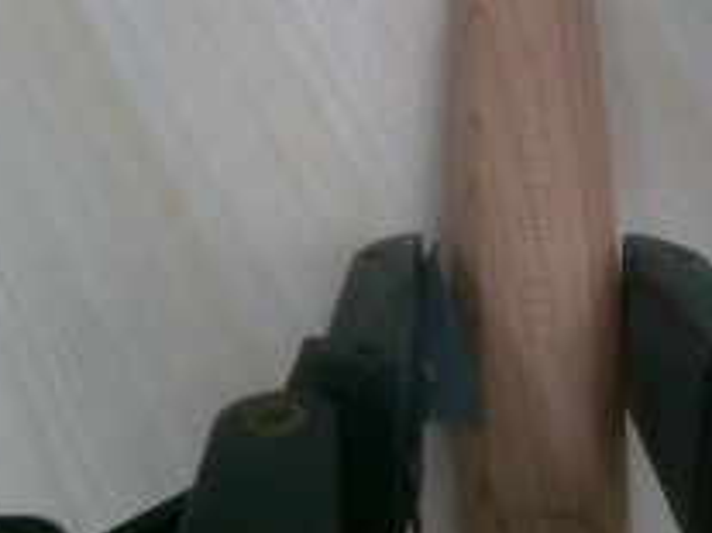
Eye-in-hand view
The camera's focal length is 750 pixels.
**Question:** Could you check if pixel (180, 390) is closer to the camera than 20 cm?
**Answer:** yes

**Question:** Let me know the depth of pixel (29, 166). No need to be exact. Answer in a sentence.
**Answer:** It's roughly 12 cm from the lens.

**Question:** Depth comparison between pixel (356, 472) and pixel (466, 190): which is farther? Answer in a sentence.
**Answer:** Pixel (466, 190) is deeper.

**Question:** closer one? pixel (610, 524) / pixel (5, 84)
Tell me briefly.
**Answer:** pixel (610, 524)

**Question:** please estimate depth for pixel (118, 180)
No need to be exact. Answer in a sentence.
**Answer:** The camera is 12 cm from pixel (118, 180).

